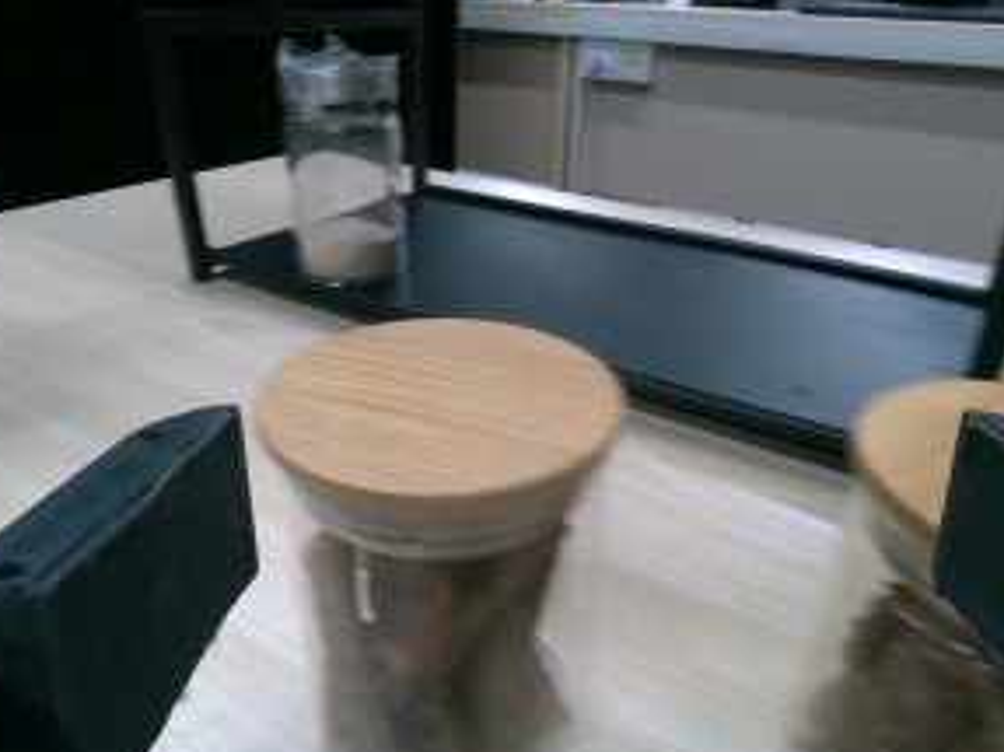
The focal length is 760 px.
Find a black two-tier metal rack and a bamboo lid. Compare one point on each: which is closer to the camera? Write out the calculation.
Black two-tier metal rack: at (753, 341), depth ≈ 35.6 cm
Bamboo lid: at (442, 421), depth ≈ 13.2 cm
Compare the depths: 13.2 < 35.6
Closer to the camera: bamboo lid
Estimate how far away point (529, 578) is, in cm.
13.1
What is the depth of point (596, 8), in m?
1.68
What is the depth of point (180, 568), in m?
0.07
